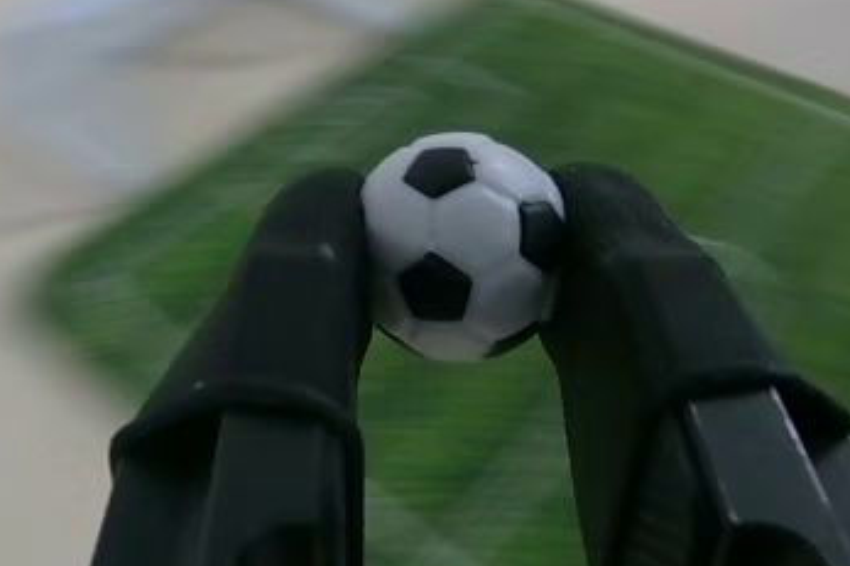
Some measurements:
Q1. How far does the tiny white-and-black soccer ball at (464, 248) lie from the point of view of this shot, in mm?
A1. Looks like 87 millimeters.

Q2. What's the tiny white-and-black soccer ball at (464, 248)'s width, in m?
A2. Just about 0.016 meters.

